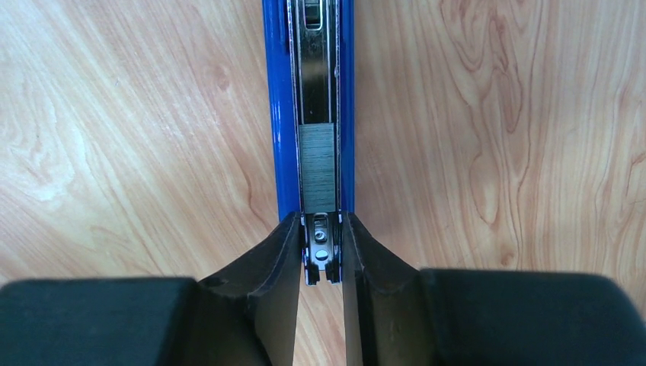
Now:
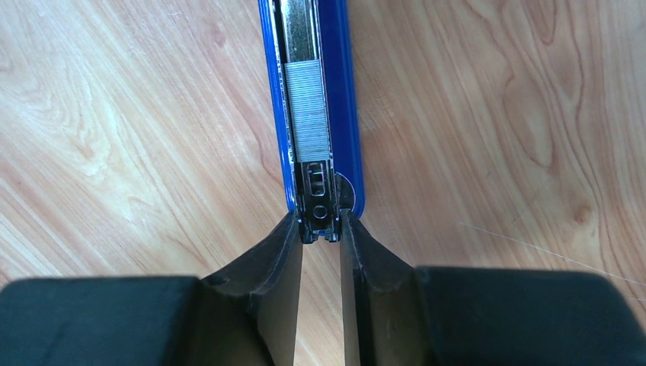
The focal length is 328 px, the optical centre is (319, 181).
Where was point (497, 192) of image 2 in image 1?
[450, 241]
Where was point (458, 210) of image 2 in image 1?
[418, 253]
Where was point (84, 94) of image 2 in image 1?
[47, 115]
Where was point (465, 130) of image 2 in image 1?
[436, 191]
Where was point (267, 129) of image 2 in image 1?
[259, 173]
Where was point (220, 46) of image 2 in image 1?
[222, 89]
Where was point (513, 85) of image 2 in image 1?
[480, 160]
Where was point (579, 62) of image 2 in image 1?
[529, 149]
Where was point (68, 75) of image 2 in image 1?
[25, 91]
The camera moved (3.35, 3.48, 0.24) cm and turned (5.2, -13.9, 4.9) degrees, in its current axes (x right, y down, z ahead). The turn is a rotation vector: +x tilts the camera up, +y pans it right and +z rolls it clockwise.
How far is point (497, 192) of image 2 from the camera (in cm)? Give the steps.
Match in image 1: (450, 241)
Lens distortion: small
Without the rotation = (450, 241) rotated by (-5.2, 13.9, -4.9) degrees = (566, 267)
Shift in y = 267 − 192 = 75 px
Pixels from centre = 267 − 181 = 86 px
Depth = (focal length × move down − pixels from centre × move ahead) / shift = (328 × 3.48 − 86 × 0.24) / 75 = (1141.44 − 20.64) / 75 = 1120.8 / 75 = 14.9 cm
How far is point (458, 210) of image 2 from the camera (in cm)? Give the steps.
Match in image 1: (418, 253)
Lens distortion: small
Without the rotation = (418, 253) rotated by (-5.2, 13.9, -4.9) degrees = (526, 282)
Shift in y = 282 − 210 = 72 px
Pixels from centre = 282 − 181 = 101 px
Depth = (focal length × move down − pixels from centre × move ahead) / shift = (328 × 3.48 − 101 × 0.24) / 72 = (1141.44 − 24.24) / 72 = 1117.2 / 72 = 15.5 cm
